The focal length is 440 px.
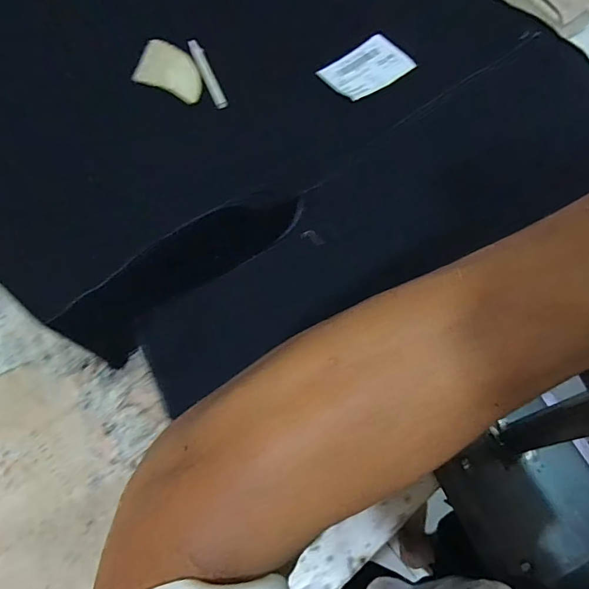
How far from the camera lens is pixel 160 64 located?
1.807 feet

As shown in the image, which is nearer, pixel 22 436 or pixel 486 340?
pixel 486 340

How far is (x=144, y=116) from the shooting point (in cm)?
52.3

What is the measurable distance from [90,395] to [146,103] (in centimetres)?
37.8

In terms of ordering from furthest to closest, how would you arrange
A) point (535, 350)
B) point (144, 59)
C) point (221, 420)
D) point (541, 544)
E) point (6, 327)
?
point (6, 327)
point (144, 59)
point (541, 544)
point (221, 420)
point (535, 350)

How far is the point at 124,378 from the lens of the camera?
59.0 centimetres

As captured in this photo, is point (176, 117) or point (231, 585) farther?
point (176, 117)

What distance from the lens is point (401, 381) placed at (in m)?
0.147

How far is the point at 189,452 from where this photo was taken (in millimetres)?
168

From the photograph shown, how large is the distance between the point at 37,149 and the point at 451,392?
20.02 inches

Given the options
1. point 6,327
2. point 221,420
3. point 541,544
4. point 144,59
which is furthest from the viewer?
point 6,327

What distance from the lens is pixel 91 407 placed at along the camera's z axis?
0.568 metres

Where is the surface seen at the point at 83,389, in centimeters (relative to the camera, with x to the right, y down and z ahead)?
(-27.9, 12.5, 57.6)

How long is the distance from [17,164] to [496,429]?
64.0cm

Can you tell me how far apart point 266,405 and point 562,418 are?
526 mm

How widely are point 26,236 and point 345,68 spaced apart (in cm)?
43.0

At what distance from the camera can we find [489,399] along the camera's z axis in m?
0.150

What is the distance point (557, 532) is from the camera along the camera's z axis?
1.649 ft

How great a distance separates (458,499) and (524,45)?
0.599 m

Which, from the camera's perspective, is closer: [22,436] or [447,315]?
[447,315]

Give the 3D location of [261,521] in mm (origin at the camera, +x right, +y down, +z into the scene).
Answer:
(-12, 80, 155)

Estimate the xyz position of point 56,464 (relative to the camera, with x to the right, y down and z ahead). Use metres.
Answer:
(-0.297, 0.212, 0.544)

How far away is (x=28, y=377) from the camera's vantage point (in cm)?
58.5
